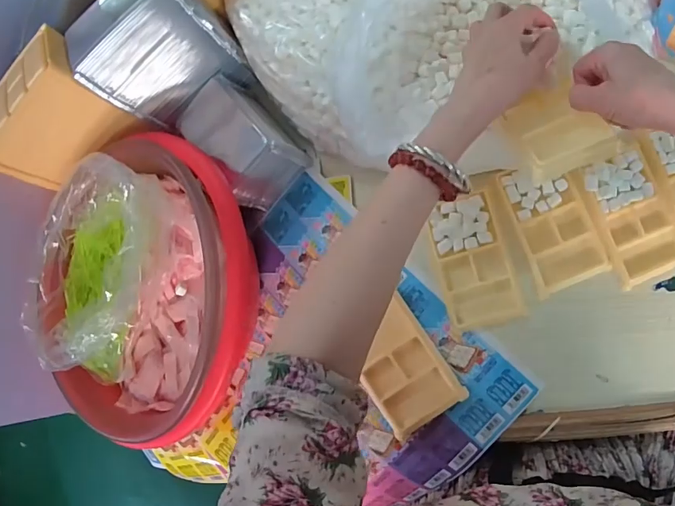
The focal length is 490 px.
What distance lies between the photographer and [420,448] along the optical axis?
1.487 ft

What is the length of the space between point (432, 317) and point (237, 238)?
0.208 meters

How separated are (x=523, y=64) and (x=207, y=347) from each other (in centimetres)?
33.3

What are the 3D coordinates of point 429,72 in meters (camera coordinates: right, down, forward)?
(0.077, -0.166, 0.421)

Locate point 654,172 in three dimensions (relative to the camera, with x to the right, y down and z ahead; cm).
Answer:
(30.9, -8.6, 40.5)

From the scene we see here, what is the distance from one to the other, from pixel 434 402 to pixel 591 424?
15.6 centimetres

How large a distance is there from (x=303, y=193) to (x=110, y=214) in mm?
217

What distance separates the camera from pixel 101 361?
48.2 cm

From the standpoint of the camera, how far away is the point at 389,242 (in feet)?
1.063

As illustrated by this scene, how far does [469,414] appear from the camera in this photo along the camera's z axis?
17.60 inches

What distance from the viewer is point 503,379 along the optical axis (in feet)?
1.474

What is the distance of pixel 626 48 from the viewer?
292 millimetres

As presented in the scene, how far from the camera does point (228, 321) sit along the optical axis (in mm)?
435

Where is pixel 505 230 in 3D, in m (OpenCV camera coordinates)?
(0.164, -0.023, 0.459)

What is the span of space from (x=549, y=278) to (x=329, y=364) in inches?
9.95

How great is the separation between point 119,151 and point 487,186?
39.4 centimetres

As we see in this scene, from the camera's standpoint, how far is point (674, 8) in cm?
33.3

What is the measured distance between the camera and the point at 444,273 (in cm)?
47.9
